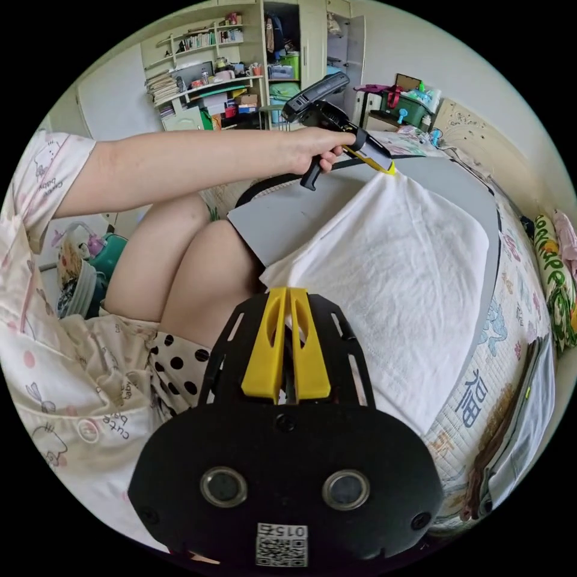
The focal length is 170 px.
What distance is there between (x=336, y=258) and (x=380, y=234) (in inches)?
3.74

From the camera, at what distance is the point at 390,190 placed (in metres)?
0.286

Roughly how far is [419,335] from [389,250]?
0.135 metres

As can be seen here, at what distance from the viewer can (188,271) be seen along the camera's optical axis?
0.256 meters

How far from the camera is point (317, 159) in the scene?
0.241m

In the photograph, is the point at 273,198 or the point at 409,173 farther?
the point at 409,173

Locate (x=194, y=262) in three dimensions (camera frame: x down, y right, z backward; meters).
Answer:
(-0.051, -0.155, -0.261)

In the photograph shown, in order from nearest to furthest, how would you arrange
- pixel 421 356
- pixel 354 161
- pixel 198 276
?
pixel 421 356
pixel 198 276
pixel 354 161

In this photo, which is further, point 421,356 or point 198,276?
point 198,276

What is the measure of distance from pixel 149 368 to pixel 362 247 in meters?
0.360

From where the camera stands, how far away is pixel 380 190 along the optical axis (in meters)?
0.283

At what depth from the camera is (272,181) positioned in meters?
0.340

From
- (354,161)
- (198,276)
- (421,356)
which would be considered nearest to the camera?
(421,356)

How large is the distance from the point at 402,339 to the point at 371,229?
0.177 metres

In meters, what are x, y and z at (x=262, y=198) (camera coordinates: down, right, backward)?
(-0.191, -0.049, -0.314)

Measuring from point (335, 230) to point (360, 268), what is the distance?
0.234ft

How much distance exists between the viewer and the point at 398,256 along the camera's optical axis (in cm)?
23.0

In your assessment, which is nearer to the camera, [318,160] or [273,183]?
[318,160]

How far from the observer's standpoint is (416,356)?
0.586 feet

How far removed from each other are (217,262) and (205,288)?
1.88 inches

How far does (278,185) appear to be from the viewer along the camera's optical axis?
1.086ft

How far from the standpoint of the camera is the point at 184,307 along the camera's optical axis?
0.769 feet

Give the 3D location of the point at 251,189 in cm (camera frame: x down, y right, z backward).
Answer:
(-23.2, -7.9, -33.9)
